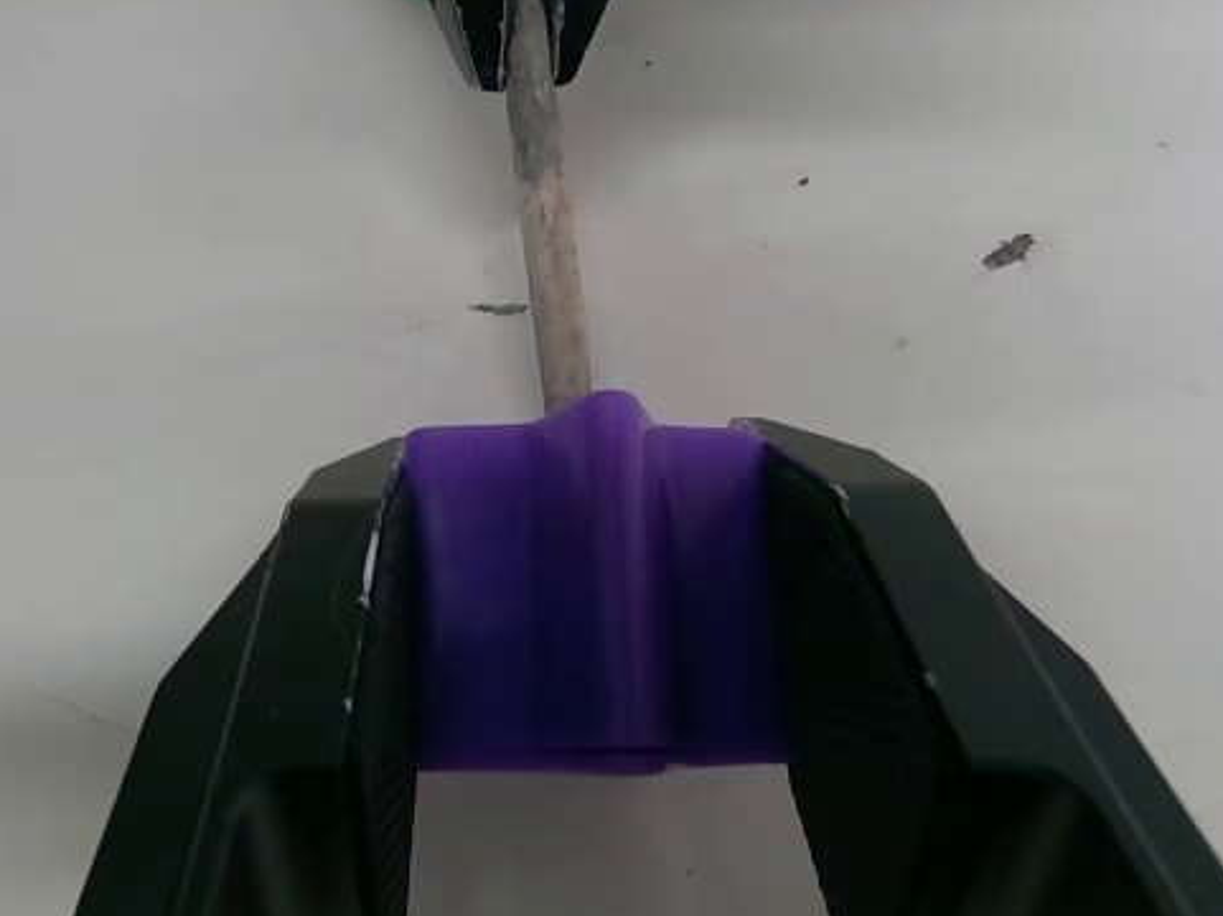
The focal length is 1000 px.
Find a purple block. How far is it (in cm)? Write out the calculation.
Location: (593, 611)
Endpoints: (583, 404), (602, 772)
Span in pixels = √((602 - 583)² + (772 - 404)²) = 368 px
Physical span ≈ 3.0 cm
Depth = focal length × physical span / span in pixels = 1000 × 3.0 / 368 = 8.2 cm
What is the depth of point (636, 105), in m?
0.117
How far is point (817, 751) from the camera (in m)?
0.074
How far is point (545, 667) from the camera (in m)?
0.080
